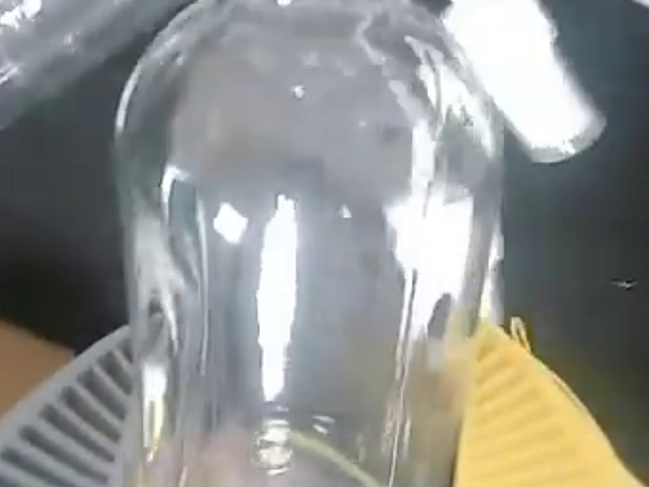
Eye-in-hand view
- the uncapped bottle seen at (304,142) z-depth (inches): 4.5
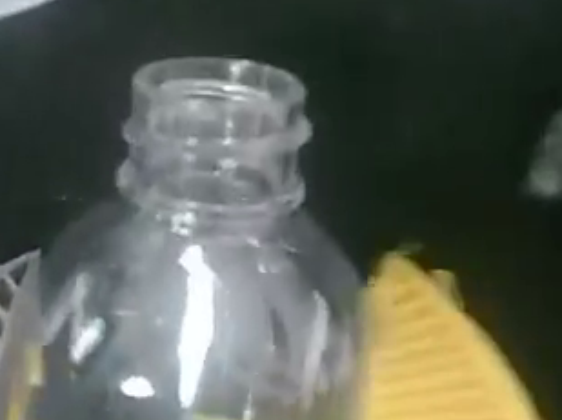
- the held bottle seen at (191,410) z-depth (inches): 3.7
